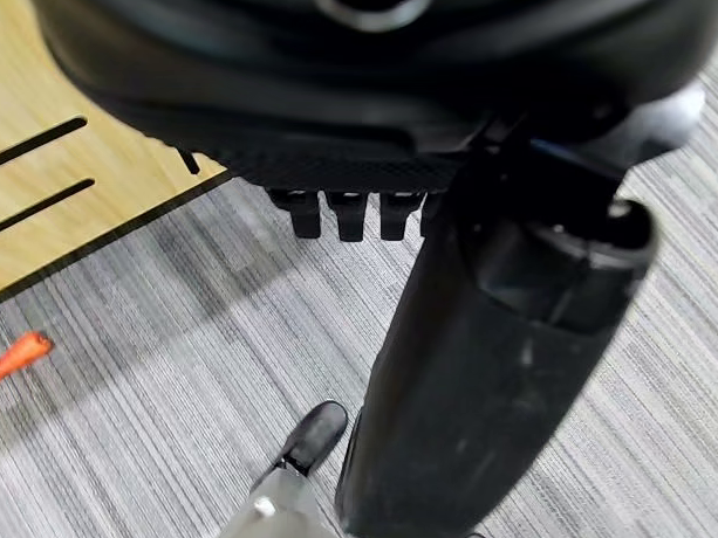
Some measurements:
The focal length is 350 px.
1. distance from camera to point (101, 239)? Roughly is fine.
~66 centimeters.
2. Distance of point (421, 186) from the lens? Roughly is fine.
~8 centimeters.
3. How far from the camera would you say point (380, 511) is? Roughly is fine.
~8 centimeters.
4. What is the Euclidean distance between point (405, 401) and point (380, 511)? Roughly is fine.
~3 centimeters.
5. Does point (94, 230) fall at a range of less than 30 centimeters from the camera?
No.
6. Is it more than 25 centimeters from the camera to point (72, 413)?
Yes.
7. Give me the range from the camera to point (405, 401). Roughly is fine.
~7 centimeters.
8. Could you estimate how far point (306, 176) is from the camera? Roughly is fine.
~8 centimeters.
